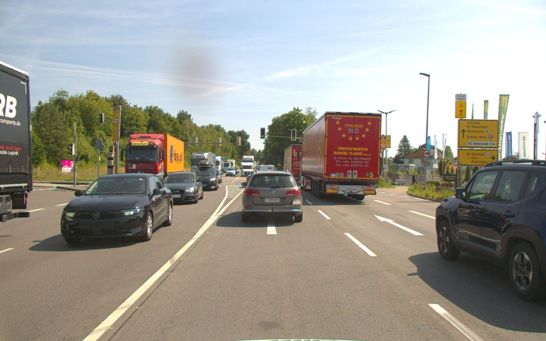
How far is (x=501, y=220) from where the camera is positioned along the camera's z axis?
6.29 meters

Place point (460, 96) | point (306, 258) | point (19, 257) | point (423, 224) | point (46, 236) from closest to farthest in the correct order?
point (306, 258) < point (19, 257) < point (46, 236) < point (423, 224) < point (460, 96)

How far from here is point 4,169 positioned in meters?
10.5

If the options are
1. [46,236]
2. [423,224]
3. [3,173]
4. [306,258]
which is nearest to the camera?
[306,258]

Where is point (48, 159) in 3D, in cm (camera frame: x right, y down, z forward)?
(-2878, -138, 6007)

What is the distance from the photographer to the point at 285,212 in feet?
40.5

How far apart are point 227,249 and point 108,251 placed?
2370 mm

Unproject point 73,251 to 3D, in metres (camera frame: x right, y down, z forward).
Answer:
(-3.97, 1.53, 9.31)

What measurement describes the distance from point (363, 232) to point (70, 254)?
6.55 metres

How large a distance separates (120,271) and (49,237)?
5291 millimetres

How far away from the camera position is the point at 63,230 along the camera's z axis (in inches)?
500

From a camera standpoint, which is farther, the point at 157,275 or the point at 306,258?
the point at 306,258

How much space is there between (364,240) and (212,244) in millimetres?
3296

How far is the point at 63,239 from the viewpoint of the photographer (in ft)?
36.0

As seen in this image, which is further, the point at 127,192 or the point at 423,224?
the point at 423,224

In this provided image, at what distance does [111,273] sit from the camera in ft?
23.3

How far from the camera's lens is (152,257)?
8.38m

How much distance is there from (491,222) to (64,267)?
6.65 m

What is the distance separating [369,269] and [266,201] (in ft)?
18.1

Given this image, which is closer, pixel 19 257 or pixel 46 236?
pixel 19 257

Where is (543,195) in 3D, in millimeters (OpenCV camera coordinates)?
(3241, 291, 5533)

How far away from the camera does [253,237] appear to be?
10.8 meters

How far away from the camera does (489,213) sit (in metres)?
6.69
